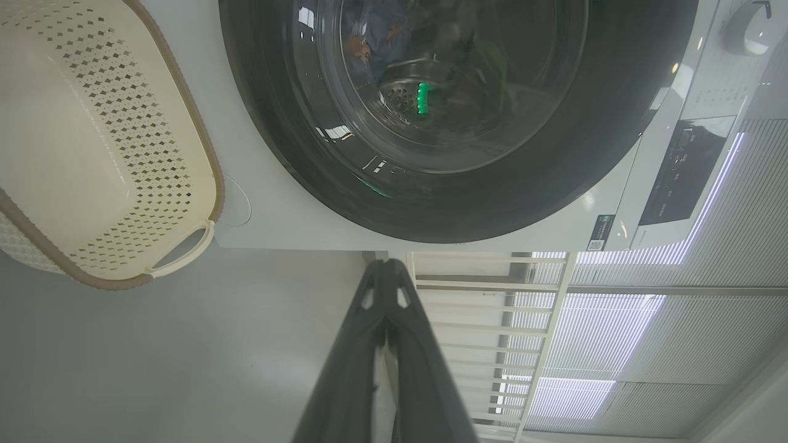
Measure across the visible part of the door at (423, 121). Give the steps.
Physical size: about 43.9 cm
Edge pixels: (253, 121), (648, 121)
Size in pixels = 648 - 253 = 395 px
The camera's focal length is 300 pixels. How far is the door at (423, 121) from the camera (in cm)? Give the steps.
Depth = focal length * physical size / size in pixels = 300 * 43.9 / 395 = 33.3 cm
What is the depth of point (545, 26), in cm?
33.3
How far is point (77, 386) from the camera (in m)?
0.350
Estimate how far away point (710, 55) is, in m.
0.276
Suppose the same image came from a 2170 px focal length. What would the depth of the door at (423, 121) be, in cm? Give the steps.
Depth = focal length * physical size / size in pixels = 2170 * 43.9 / 395 = 241.2 cm
